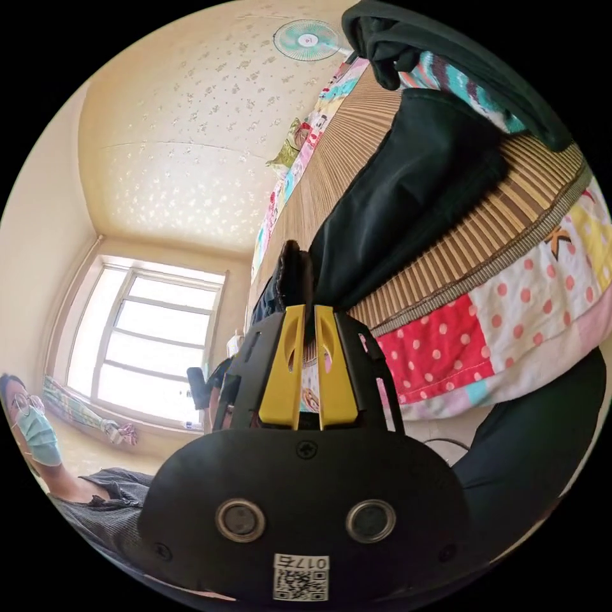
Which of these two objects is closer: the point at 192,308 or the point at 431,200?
the point at 431,200

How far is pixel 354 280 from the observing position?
0.705 ft

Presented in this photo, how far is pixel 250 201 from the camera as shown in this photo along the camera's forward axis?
62.64 inches

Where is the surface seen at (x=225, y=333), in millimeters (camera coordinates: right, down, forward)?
(-906, 250, 1903)

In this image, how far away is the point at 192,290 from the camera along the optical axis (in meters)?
2.126

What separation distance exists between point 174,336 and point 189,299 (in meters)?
0.527

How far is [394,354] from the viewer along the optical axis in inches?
6.79

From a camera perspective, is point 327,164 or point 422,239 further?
point 327,164

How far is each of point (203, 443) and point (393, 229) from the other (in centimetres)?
21.1

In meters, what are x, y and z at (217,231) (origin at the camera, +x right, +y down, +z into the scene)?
(-1.064, -0.976, 1.880)

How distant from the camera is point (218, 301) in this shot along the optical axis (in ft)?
6.596

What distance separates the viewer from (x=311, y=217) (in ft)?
1.611

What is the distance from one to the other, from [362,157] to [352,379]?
42.2 centimetres

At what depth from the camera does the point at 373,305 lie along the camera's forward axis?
0.689 feet

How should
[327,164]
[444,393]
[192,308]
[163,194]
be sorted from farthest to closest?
[192,308] > [163,194] > [327,164] > [444,393]

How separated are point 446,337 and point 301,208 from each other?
64.5 cm

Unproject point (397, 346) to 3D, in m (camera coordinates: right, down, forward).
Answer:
(0.097, 0.036, 0.171)

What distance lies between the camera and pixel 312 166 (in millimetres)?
609

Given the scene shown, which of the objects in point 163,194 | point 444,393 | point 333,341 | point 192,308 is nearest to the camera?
point 333,341

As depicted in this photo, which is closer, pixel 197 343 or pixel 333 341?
pixel 333 341

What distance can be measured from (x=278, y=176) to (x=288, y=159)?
18.2 cm

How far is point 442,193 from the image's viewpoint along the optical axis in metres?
0.113

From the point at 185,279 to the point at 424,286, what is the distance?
2.631 meters
